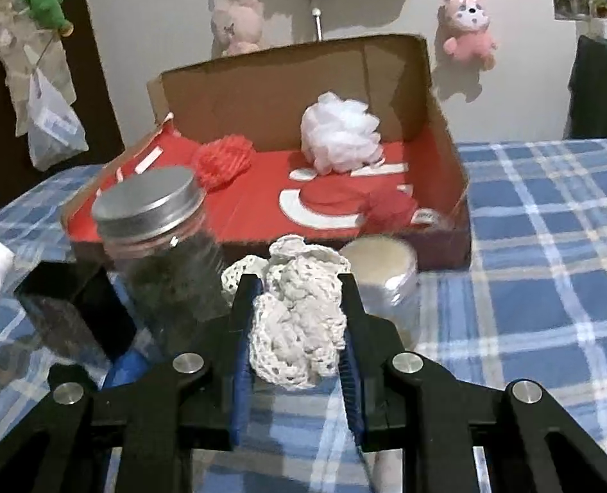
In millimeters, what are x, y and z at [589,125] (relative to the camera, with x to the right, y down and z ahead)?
(951, -355, 1013)

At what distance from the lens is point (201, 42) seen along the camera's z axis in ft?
4.18

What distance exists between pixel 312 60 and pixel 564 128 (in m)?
1.20

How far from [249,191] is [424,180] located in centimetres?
19.1

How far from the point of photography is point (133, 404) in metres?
0.07

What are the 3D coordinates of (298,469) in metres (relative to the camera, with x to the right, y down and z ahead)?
(-0.002, 0.115, 0.180)

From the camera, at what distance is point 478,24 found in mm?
966

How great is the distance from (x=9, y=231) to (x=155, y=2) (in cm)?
116.4

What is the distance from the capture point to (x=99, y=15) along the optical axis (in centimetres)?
126.3

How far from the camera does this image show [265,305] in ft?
0.35

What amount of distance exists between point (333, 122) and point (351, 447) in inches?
13.10

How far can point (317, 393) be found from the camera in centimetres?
21.6

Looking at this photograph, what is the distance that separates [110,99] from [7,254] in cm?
157.6

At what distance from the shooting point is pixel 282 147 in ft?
1.72

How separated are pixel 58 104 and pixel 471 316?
4.258 ft

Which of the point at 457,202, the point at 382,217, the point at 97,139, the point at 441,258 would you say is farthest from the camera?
the point at 97,139

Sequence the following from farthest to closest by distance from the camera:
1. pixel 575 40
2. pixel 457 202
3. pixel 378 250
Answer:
pixel 575 40 > pixel 457 202 > pixel 378 250

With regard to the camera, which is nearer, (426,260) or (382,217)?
(426,260)

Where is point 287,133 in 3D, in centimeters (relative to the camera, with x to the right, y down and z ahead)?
(-2.2, -14.9, 51.0)

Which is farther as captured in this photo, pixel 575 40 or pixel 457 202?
pixel 575 40

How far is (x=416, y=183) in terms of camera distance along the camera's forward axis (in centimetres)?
39.1

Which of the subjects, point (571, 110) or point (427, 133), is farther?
point (571, 110)

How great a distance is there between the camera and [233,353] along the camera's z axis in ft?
0.28
